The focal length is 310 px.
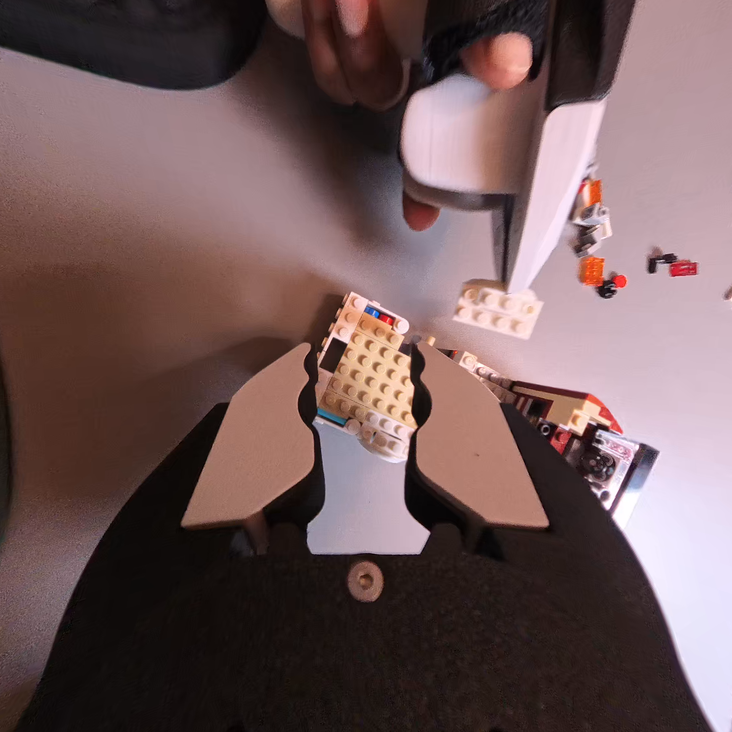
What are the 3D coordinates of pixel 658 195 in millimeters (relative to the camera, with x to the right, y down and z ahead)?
(184, -107, 193)

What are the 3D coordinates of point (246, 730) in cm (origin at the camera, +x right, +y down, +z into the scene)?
(-1.4, 4.3, 3.7)

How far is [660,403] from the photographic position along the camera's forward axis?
203 millimetres

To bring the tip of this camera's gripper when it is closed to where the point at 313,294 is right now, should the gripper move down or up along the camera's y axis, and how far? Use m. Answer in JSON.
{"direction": "up", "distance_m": 0.030}

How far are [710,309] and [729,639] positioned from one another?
0.241 metres

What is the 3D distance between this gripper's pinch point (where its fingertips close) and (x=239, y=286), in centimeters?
7.6

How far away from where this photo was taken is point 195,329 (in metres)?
0.159

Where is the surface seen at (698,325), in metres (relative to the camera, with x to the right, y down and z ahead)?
(0.220, -0.027, 0.203)

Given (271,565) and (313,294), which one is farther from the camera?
(313,294)

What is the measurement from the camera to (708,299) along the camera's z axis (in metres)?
0.203

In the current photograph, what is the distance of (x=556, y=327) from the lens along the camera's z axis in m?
0.189

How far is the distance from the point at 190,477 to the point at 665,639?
0.090 m

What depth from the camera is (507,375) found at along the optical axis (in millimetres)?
186

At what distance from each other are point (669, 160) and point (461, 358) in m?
0.189

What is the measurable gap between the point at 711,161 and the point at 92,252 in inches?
14.38

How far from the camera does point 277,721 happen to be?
37 mm

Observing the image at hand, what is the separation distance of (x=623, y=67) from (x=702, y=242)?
4.68 inches

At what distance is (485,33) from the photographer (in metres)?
0.079

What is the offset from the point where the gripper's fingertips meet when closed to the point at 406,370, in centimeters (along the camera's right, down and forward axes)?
(2.1, 1.1, 1.3)

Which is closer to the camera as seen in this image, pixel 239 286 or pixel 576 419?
pixel 576 419

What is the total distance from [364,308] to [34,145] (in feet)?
0.562

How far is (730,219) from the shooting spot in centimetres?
20.1

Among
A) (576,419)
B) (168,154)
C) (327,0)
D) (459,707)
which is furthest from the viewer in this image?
(168,154)

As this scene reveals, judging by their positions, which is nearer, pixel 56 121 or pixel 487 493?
pixel 487 493

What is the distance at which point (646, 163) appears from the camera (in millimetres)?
190

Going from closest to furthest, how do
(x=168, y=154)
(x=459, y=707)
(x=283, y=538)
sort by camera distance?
(x=459, y=707)
(x=283, y=538)
(x=168, y=154)

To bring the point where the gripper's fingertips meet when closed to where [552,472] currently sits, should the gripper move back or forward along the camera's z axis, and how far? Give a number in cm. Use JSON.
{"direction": "back", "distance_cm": 7.2}
